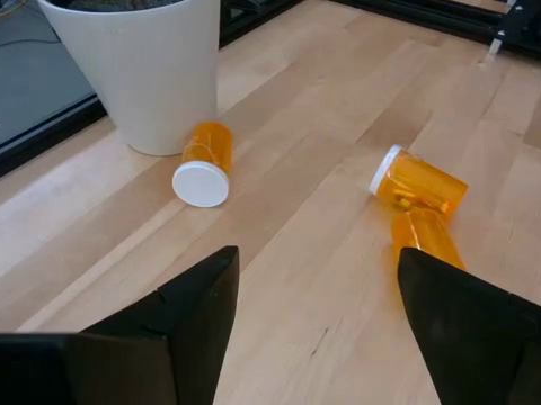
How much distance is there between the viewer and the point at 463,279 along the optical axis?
0.080 m

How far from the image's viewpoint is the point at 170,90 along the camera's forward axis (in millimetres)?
302

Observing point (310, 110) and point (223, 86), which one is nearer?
point (310, 110)

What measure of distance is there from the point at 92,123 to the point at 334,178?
10.27 inches

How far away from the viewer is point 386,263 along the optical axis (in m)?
0.277

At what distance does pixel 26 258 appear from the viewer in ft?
0.926

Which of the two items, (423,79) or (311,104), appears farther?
(423,79)

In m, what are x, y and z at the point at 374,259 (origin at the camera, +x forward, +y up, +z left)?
(0.279, -0.044, -0.081)

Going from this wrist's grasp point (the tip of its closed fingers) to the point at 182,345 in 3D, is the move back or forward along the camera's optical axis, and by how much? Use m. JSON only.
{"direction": "back", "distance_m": 0.041}

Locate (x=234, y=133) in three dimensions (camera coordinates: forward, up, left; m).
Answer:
(0.383, 0.072, 0.037)

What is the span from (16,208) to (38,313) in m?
0.110

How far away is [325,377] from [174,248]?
0.480 ft

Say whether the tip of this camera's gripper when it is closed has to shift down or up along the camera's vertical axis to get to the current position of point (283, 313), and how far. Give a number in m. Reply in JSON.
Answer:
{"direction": "down", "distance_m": 0.056}

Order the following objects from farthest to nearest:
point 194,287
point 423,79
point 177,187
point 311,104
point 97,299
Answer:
1. point 423,79
2. point 311,104
3. point 177,187
4. point 97,299
5. point 194,287

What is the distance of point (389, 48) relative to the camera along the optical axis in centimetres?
51.0

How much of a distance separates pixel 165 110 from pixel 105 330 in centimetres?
28.0

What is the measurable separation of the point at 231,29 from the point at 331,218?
35.0cm

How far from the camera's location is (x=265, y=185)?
33.3 centimetres

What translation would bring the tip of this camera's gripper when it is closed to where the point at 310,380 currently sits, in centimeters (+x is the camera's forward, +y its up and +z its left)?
(11.3, -9.0, -1.0)

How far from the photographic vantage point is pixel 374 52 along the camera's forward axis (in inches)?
19.77

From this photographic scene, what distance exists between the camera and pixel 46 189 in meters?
0.330

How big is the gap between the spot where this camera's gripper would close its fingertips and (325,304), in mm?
157

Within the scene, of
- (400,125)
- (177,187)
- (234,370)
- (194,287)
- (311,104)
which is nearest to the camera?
(194,287)

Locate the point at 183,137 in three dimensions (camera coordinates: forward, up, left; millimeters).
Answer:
(347, 61, 82)

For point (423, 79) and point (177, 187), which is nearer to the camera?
point (177, 187)

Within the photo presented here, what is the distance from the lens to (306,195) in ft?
1.063

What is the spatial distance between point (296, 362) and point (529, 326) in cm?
19.0
